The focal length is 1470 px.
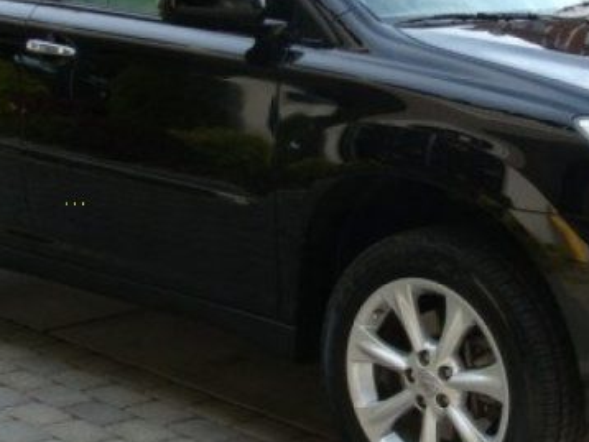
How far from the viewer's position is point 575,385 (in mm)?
3552

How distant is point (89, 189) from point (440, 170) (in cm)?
144

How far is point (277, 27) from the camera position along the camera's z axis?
413 centimetres

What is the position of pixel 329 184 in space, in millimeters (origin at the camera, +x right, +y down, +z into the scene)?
(95, -97, 3951)

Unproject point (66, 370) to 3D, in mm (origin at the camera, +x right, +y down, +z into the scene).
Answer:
(-790, 518, 5231)

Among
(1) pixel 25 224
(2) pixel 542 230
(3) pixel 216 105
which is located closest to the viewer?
(2) pixel 542 230

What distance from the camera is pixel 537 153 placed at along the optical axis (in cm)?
351

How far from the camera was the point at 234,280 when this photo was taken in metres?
4.30

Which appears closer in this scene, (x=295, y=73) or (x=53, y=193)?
(x=295, y=73)

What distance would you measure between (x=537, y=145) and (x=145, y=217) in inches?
57.8

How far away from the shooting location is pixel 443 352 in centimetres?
375

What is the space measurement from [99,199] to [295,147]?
891mm

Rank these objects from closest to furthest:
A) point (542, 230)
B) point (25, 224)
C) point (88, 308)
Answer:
1. point (542, 230)
2. point (25, 224)
3. point (88, 308)

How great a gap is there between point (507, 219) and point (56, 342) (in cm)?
251

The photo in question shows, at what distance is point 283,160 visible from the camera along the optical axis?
408 centimetres

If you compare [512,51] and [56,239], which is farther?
[56,239]

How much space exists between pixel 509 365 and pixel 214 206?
43.5 inches

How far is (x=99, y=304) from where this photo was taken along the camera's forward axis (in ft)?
19.8

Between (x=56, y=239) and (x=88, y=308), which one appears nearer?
(x=56, y=239)

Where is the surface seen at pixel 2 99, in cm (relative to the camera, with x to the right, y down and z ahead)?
(-99, -41, 503)

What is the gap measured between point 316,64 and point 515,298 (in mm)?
908

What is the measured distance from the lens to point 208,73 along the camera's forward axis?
431 centimetres

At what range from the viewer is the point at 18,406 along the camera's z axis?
4.86m
